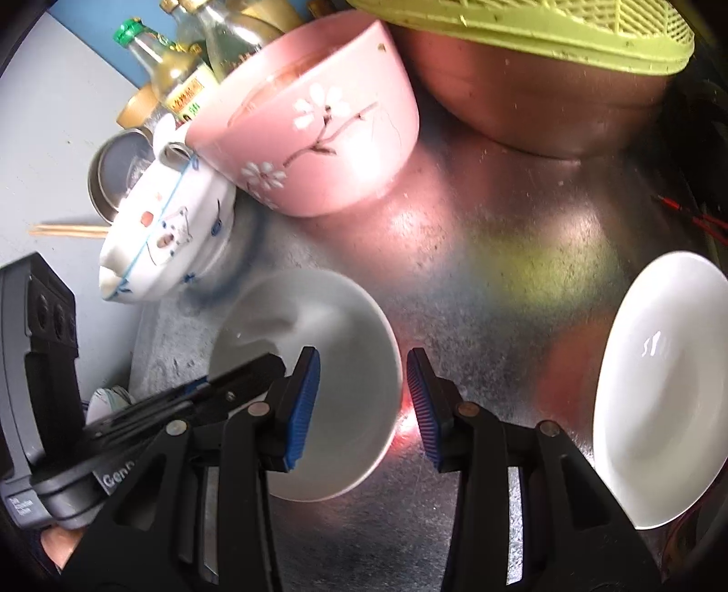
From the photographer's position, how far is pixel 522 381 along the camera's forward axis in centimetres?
11.8

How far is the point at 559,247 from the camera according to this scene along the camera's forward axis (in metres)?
0.130

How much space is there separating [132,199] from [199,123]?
14.3cm

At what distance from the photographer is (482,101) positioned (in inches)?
4.94

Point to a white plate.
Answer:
[660,400]

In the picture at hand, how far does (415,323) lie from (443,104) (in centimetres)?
15.0

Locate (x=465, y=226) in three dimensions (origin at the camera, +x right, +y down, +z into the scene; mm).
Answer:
(64, -38, 159)

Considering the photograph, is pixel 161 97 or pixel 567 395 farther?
pixel 161 97

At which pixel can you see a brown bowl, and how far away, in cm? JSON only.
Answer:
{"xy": [546, 104], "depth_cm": 9.9}

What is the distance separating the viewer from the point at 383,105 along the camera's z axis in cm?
12.4

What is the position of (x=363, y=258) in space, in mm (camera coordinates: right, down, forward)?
(2, -20, 180)

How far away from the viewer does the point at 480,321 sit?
0.451 feet

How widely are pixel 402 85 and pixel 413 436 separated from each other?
193 millimetres

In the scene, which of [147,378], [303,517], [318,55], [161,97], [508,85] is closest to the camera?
[508,85]

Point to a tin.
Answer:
(113, 173)

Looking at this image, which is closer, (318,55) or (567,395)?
(567,395)

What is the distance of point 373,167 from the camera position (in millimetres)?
154

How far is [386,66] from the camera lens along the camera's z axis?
11.0cm

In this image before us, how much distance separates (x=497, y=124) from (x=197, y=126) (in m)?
0.204

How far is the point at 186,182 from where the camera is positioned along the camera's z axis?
0.507ft
